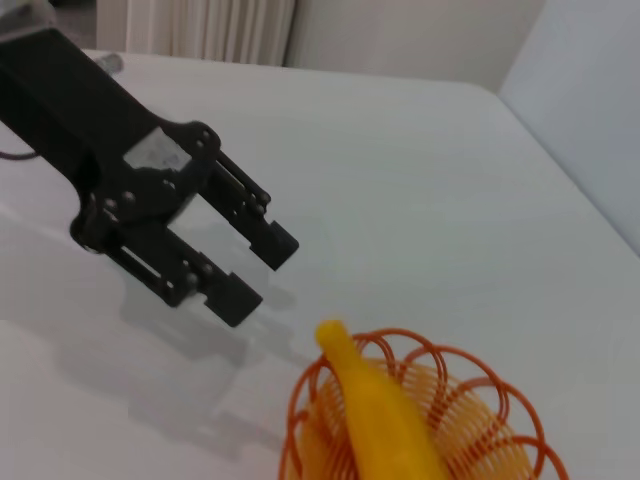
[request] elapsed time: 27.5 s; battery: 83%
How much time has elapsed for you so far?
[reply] The elapsed time is 27.5 s.
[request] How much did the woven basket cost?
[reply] Can't tell from the photo
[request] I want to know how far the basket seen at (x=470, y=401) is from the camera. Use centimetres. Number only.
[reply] 29
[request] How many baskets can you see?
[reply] One
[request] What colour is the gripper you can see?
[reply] Black
